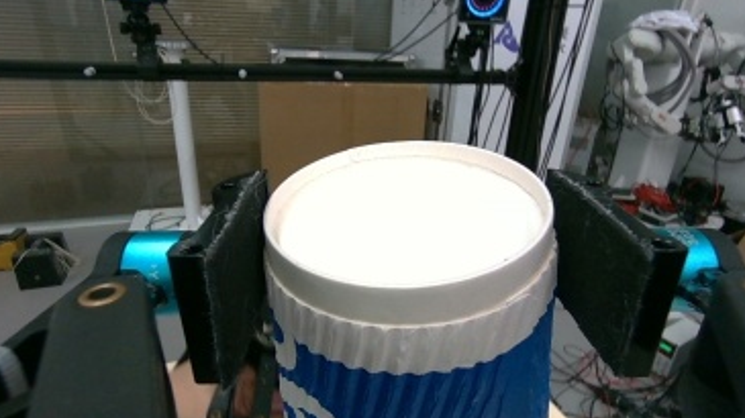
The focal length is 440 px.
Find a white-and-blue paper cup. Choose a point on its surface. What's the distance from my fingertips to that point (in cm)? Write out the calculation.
Where the fingertips would meet: pixel (406, 259), depth ≈ 11.2 cm
White-and-blue paper cup: pixel (411, 257), depth ≈ 8.5 cm
Forward = object depth - fingertip depth = 8.5 - 11.2 = -2.7 cm
Right of the fingertips ≈ -0.1 cm
Down from the fingertips ≈ -0.2 cm
Total distance = sqrt(forward^2 + right^2 + down^2) = sqrt((-2.7)^2 + (-0.1)^2 + (-0.2)^2) = 2.7 cm
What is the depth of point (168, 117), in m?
2.34
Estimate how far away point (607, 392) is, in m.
1.52
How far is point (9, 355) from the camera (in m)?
0.07
